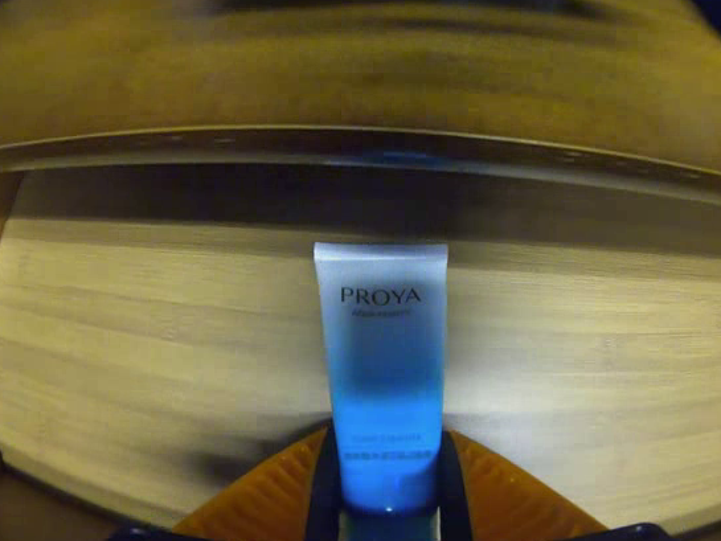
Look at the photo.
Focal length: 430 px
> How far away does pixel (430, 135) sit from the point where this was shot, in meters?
0.070 meters from the camera.
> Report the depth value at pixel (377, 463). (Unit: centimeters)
Approximately 11.6 centimeters.
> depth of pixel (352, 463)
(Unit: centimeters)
About 11.6 centimeters from the camera.
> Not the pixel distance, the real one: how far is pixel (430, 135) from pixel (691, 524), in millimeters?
My estimate is 201 millimeters.
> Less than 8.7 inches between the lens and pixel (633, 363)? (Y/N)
Y
